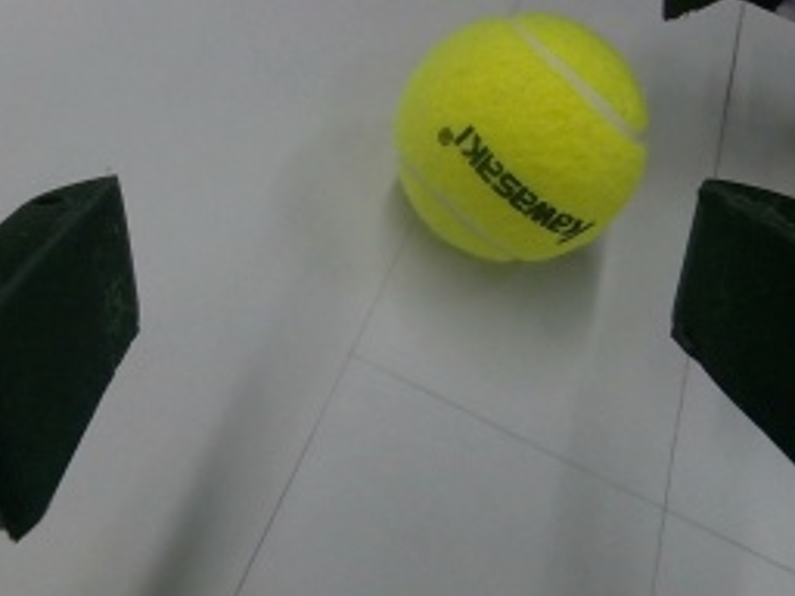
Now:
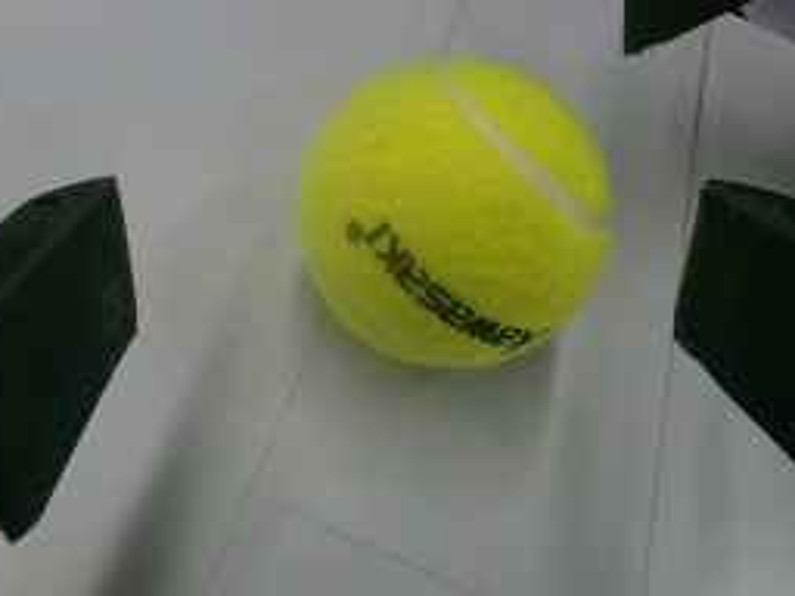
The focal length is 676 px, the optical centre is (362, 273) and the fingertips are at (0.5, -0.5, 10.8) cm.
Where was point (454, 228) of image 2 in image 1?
[524, 129]
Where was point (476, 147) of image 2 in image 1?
[541, 69]
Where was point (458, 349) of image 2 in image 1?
[523, 233]
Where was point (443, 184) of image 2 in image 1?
[515, 96]
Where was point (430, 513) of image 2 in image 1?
[495, 379]
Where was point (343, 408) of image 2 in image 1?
[424, 297]
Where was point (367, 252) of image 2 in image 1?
[455, 152]
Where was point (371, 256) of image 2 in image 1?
[458, 154]
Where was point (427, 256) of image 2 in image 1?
[502, 150]
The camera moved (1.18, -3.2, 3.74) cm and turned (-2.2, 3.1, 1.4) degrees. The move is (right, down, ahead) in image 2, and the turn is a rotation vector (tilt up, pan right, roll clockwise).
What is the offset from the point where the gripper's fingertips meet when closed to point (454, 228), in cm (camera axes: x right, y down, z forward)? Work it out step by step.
Same point in image 1: (524, 129)
Lens distortion: small
With the camera's turn undone = (524, 129) rotated by (2.2, -3.1, -1.4) degrees = (483, 100)
Disparity in y = 100 − 228 = -128 px
Pixels from centre = 100 − 273 = -173 px
Depth = (focal length × move down − pixels from centre × move ahead) ÷ disparity = (676 × (-3.2) − (-173) × 3.74) ÷ (-128) = (-2163.2 − (-647.02)) ÷ (-128) = -1516.18 ÷ (-128) = 11.8 cm
Right of the camera = (x − centre x) × depth ÷ focal length = (454 − 362) × 11.8 ÷ 676 = 1.6 cm
Down from the camera = (y − centre y) × depth ÷ focal length = (228 − 273) × 11.8 ÷ 676 = -0.8 cm
From the fingertips = (right, down, depth) − fingertips = (1.6, -0.8, 11.8) − (0.5, -0.5, 10.8) = (1.1, -0.3, 1.0) cm
If I closed now, would that point be between the fingertips? maybe
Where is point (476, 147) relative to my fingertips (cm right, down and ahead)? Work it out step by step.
Same point in image 1: (541, 69)
Lens distortion: small
With the camera's turn undone = (541, 69) rotated by (2.2, -3.1, -1.4) degrees = (499, 39)
Disparity in y = 39 − 147 = -108 px
Pixels from centre = 39 − 273 = -234 px
Depth = (focal length × move down − pixels from centre × move ahead) ÷ disparity = (676 × (-3.2) − (-234) × 3.74) ÷ (-108) = (-2163.2 − (-875.16)) ÷ (-108) = -1288.04 ÷ (-108) = 11.9 cm
Right of the camera = (x − centre x) × depth ÷ focal length = (476 − 362) × 11.9 ÷ 676 = 2.0 cm
Down from the camera = (y − centre y) × depth ÷ focal length = (147 − 273) × 11.9 ÷ 676 = -2.2 cm
From the fingertips = (right, down, depth) − fingertips = (2.0, -2.2, 11.9) − (0.5, -0.5, 10.8) = (1.5, -1.7, 1.1) cm
If I closed now, would that point be between the fingertips? no
